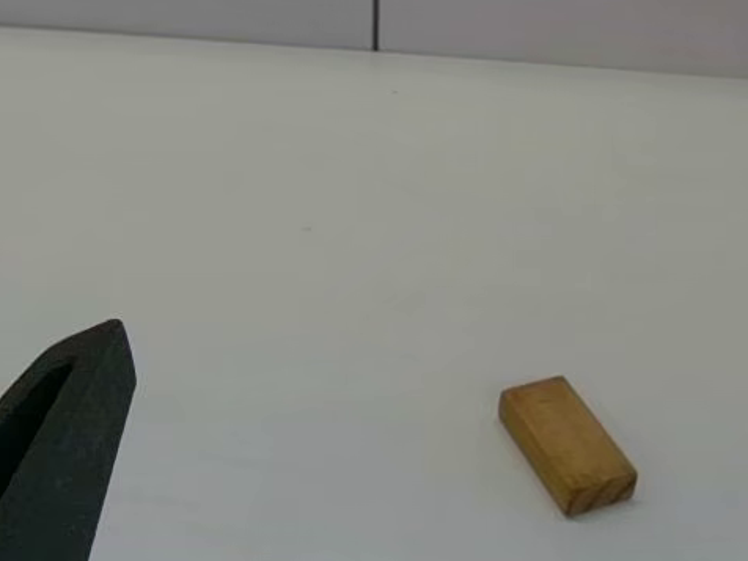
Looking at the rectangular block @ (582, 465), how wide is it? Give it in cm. about 3.0cm
